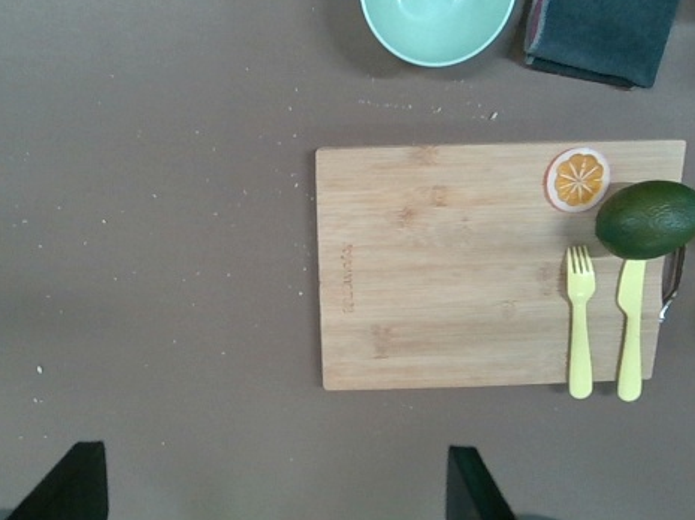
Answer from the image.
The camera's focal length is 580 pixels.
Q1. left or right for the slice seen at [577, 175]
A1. Right

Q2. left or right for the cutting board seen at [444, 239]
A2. Right

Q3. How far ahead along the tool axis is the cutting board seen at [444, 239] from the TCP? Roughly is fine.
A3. 37 centimetres

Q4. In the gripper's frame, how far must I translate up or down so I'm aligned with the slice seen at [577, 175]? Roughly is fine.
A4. 8 centimetres up

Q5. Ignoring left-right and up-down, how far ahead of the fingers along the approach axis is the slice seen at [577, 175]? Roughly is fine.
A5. 36 centimetres

